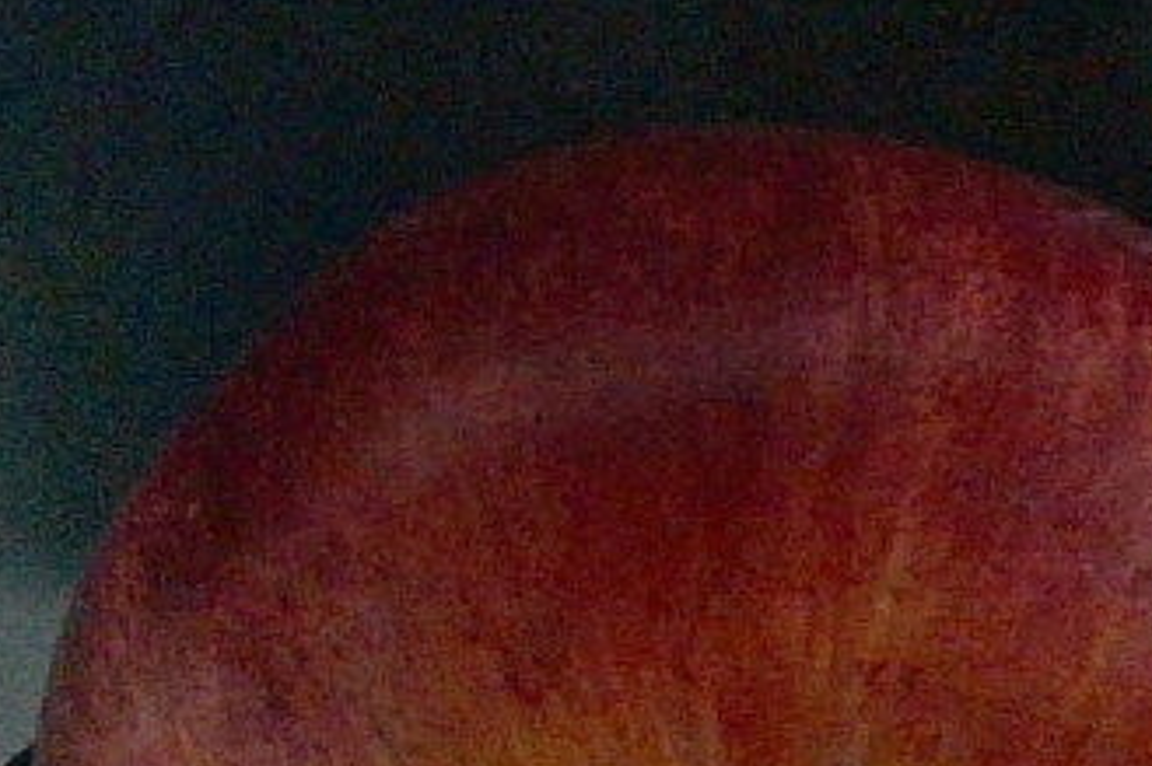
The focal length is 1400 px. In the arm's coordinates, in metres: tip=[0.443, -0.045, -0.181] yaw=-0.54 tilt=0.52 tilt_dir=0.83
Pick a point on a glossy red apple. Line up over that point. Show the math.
Glossy red apple: at (772, 697)
Where the gripper would land: (698, 714)
Gap right in the image: about -0.006 m (measured parallel to the ground, though from here the point appears right of the landing spot)
Gap up in the image: about 0.012 m
Image right, in the arm's axes = (cos(yaw), sin(yaw)) = (cos(-0.54), sin(-0.54)) = (0.858, -0.514)
Image up, in the arm's axes = (-sin(yaw), cos(yaw)) = (0.514, 0.858)
Move = gap right * image right + gap up * image up = -0.006 * (0.858, -0.514) + 0.012 * (0.514, 0.858) = (0.001, 0.013) m
New position = tip + move = (0.443, -0.045) + (0.001, 0.013) = (0.444, -0.032) m
Distance to move = sqrt(0.001^2 + 0.013^2) = 0.013 m
Lined up before moving (within 0.02 m)? 0.013 < 0.02, so yes
